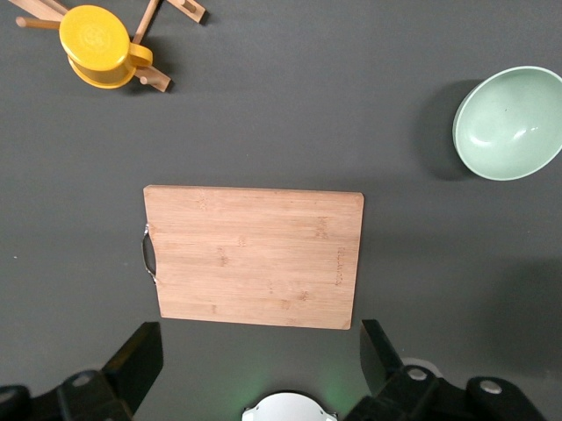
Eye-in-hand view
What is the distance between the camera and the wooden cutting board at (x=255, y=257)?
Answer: Looks like 54.0 cm.
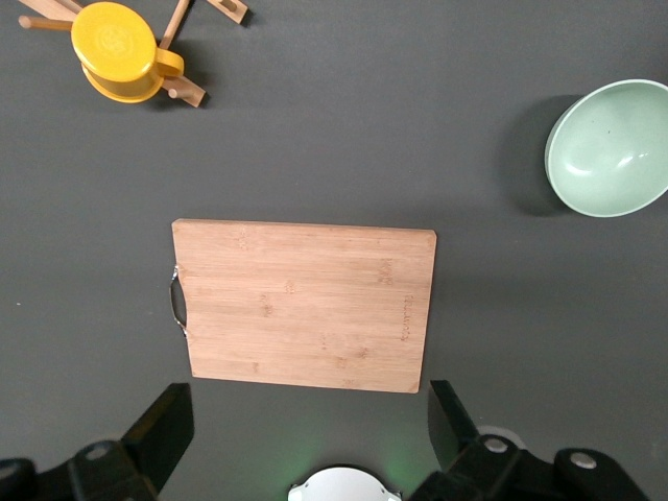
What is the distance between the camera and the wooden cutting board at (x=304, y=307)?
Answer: Looks like 53.7 cm.
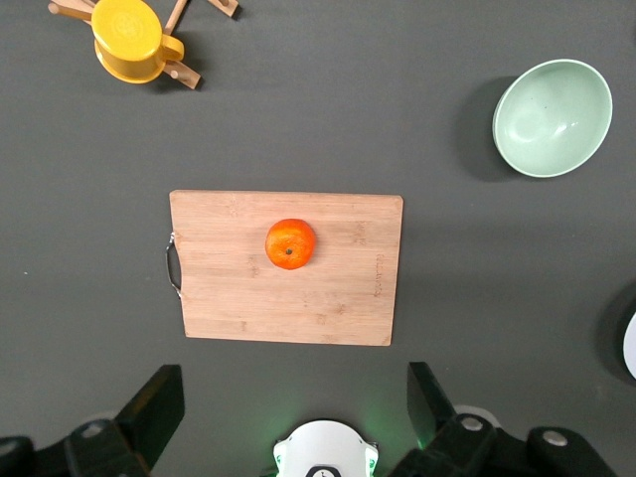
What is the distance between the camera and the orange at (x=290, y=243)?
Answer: Looks like 50.3 cm.
